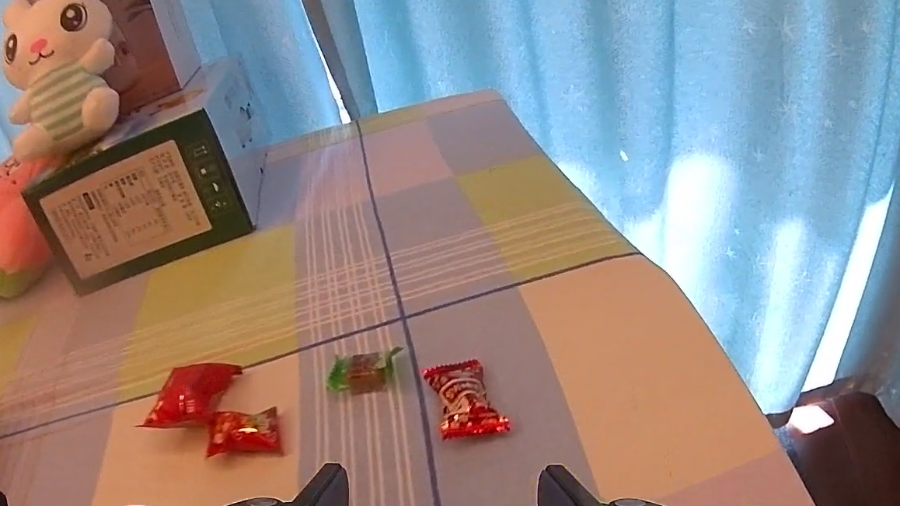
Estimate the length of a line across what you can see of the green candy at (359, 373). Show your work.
Real size ~ 4.1 cm
Edges: (326, 379), (394, 367)
Size in the image = sqrt((394 - 326)**2 + (379 - 367)**2) = 69 px
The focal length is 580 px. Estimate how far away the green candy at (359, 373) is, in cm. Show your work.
Distance = focal length * real size / size in the image = 580 * 4.1 / 69 = 34.5 cm
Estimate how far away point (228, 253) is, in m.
0.50
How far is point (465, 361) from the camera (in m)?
0.33
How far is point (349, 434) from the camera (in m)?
0.32
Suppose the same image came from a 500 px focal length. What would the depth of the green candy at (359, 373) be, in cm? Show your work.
Distance = focal length * real size / size in the image = 500 * 4.1 / 69 = 29.7 cm
